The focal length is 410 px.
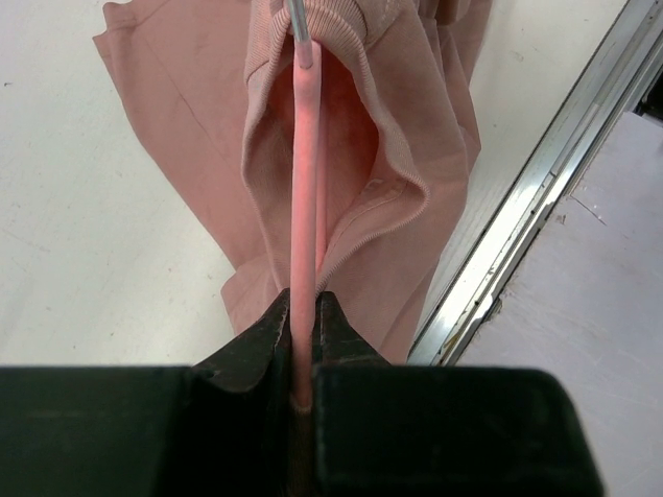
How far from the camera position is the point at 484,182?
0.384 m

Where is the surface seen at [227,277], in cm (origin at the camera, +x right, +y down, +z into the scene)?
(-10.6, 2.9, 41.3)

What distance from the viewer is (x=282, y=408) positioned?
3.47 inches

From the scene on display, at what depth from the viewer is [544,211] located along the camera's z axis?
0.376 m

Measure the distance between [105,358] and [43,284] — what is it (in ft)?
0.362

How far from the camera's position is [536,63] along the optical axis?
382 millimetres

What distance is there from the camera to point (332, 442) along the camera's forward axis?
0.100 feet

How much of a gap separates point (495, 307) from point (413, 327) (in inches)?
3.04

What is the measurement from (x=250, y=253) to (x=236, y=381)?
348mm

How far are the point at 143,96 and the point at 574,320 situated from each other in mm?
479

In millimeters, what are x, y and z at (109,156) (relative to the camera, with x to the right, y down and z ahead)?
(-240, -100, 436)

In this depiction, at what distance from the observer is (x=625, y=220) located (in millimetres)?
366

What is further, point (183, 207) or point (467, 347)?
point (183, 207)

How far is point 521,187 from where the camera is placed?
0.380m

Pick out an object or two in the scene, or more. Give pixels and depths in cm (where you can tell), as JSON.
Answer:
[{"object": "ribbed collar", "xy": [322, 40]}, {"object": "metal hook", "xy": [298, 19], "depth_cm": 10.7}, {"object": "hanger", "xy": [307, 196]}, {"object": "t-shirt", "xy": [405, 155]}]

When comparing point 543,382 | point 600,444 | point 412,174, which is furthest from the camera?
point 600,444

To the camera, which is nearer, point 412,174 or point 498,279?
point 412,174

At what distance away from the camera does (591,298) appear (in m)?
0.367
